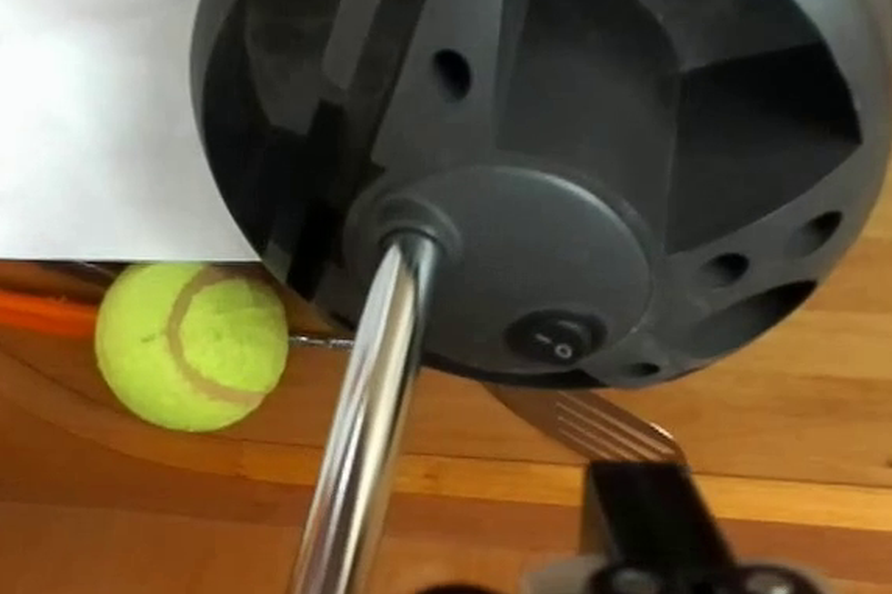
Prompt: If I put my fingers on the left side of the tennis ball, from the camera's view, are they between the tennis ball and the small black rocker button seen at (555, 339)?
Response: no

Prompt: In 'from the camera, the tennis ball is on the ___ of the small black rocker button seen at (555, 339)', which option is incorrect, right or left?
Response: right

